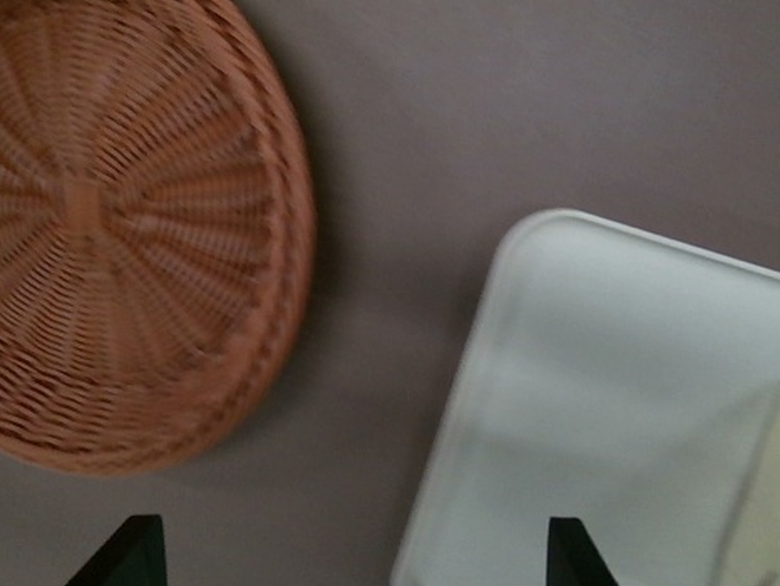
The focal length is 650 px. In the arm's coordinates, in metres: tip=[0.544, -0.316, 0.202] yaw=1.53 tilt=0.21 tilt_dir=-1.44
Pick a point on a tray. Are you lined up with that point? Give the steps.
Tray: pixel (606, 392)
Going straight down, the gripper lands at: (461, 339)
Offset right in the picture ≈ 0.079 m
Offset up in the picture ≈ -0.026 m
Picture right, in the arm's axes = (cos(yaw), sin(yaw)) = (cos(1.53), sin(1.53)) = (0.041, 0.999)
Picture up, in the arm's axes = (-sin(yaw), cos(yaw)) = (-0.999, 0.041)
Move = offset right × picture right + offset up × picture up = 0.079 × (0.041, 0.999) + (-0.026) × (-0.999, 0.041) = (0.029, 0.078) m
Target = tip + move = (0.544, -0.316) + (0.029, 0.078) = (0.573, -0.238) m
Distance to move = √(0.029² + 0.078²) = 0.083 m
Lined up (within 0.02 m)? 0.083 ≥ 0.02, so no
